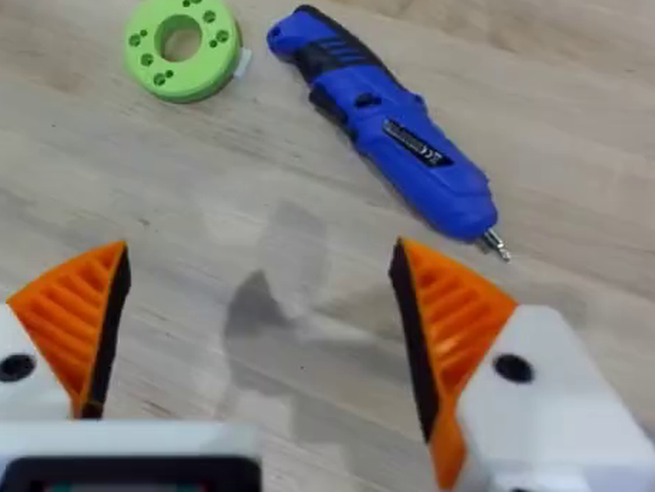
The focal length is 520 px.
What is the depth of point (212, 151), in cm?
40.3
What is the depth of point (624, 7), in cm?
36.9
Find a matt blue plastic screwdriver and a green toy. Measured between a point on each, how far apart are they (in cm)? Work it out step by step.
Matt blue plastic screwdriver: at (376, 109), depth ≈ 34.3 cm
Green toy: at (180, 7), depth ≈ 39.8 cm
Offset in the image plane ≈ 16.4 cm
Depth offset = 39.8 - 34.3 = 5.5 cm
Straight-line distance = sqrt(offset in the image plane^2 + depth offset^2) = sqrt(16.4^2 + 5.5^2) = 17.3 cm
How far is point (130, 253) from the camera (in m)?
0.402
